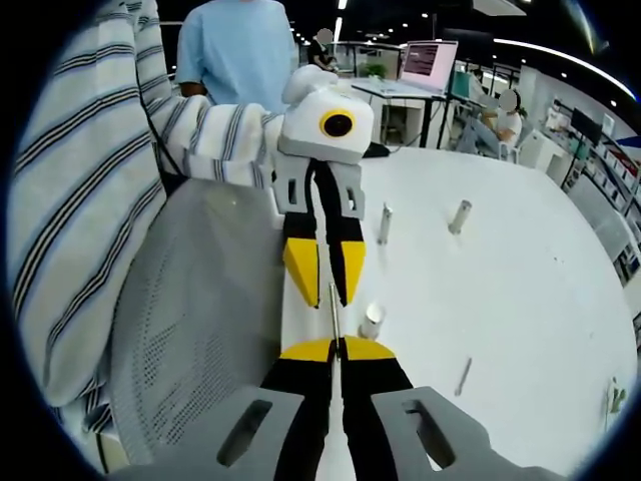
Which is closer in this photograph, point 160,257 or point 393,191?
point 160,257

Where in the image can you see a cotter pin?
(335,312)

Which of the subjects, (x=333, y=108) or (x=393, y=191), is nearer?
(x=333, y=108)

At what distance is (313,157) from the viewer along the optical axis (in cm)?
18.0

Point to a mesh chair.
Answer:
(201, 332)

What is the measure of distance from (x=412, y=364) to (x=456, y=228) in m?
0.247

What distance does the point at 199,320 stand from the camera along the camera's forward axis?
0.191 m

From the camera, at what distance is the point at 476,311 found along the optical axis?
23.8 cm

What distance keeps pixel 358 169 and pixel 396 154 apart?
0.433 meters

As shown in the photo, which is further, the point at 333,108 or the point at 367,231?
the point at 367,231

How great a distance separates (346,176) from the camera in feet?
0.606

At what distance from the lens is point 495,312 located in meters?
0.231

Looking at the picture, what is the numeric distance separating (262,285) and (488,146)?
2.224 meters

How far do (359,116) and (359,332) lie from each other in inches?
8.82

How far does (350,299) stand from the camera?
14.5cm

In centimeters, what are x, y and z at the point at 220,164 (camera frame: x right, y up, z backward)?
(-13.6, 9.6, -22.2)

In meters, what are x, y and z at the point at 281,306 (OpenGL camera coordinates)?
(-0.065, -0.082, -0.264)

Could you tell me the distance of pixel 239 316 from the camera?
240mm

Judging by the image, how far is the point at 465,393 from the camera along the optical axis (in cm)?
16.6
